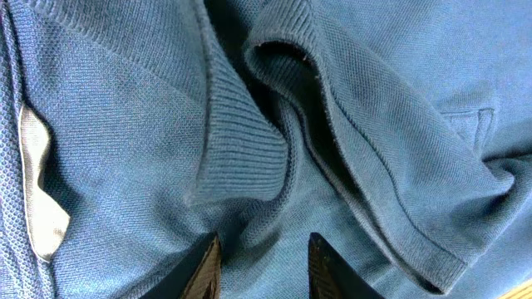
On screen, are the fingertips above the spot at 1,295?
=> Yes.
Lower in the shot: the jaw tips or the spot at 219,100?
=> In the shot, the jaw tips appear lower than the spot at 219,100.
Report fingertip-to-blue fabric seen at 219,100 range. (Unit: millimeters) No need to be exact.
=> 54 millimeters in a straight line.
